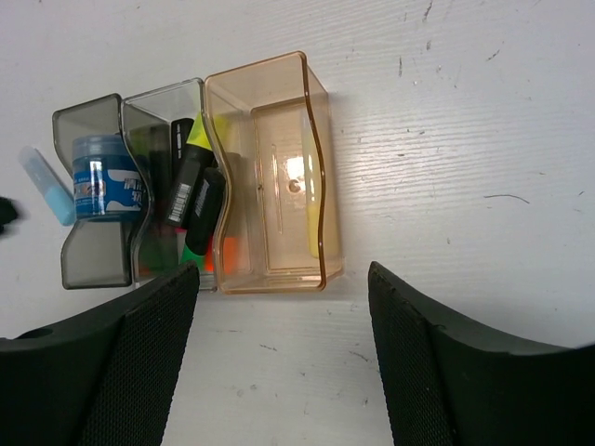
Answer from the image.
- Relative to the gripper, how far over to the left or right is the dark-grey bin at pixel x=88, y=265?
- 19.0 centimetres to the left
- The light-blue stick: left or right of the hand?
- Left
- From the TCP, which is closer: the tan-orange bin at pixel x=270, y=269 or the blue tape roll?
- The tan-orange bin
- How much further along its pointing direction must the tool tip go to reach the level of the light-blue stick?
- 20.3 centimetres
